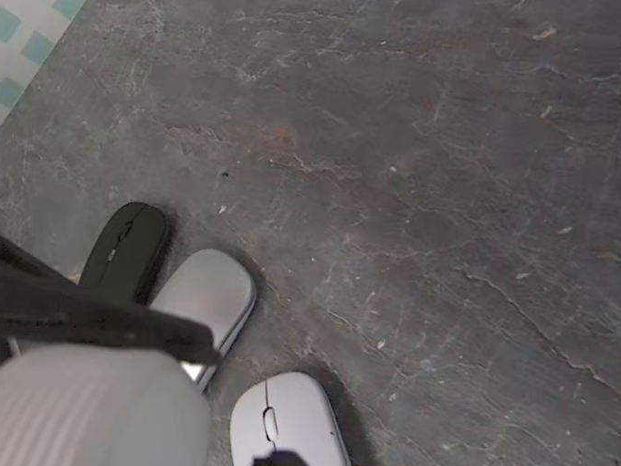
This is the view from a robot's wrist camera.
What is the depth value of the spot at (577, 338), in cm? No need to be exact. 31
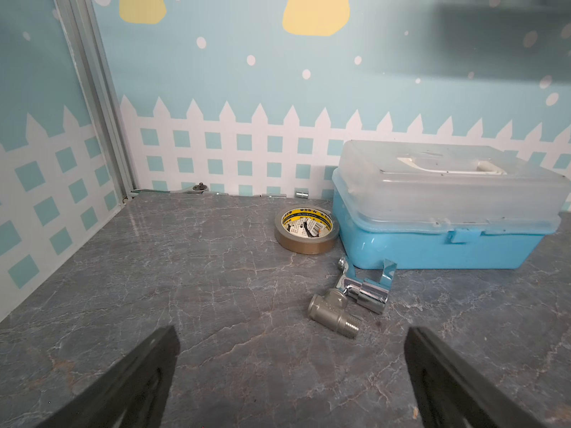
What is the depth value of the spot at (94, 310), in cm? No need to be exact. 25
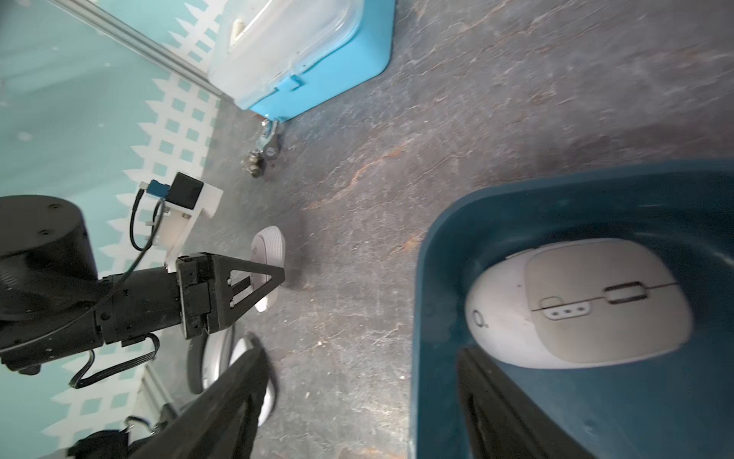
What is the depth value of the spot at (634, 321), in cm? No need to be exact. 13
